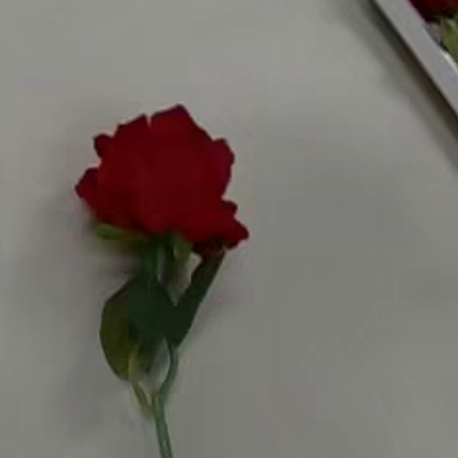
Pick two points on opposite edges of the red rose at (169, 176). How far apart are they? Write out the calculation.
True span: about 6.4 cm
Edges: (156, 234), (185, 109)
Span in pixels = sqrt((185 - 156)^2 + (234 - 109)^2) = 128 px
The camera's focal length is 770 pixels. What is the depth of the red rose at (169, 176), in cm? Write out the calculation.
Depth = focal length * true span / span in pixels = 770 * 6.4 / 128 = 38.5 cm
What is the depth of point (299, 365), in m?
0.46
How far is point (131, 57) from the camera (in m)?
0.49
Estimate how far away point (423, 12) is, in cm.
71.3
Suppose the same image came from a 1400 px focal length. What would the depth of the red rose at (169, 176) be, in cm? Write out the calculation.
Depth = focal length * true span / span in pixels = 1400 * 6.4 / 128 = 70.0 cm
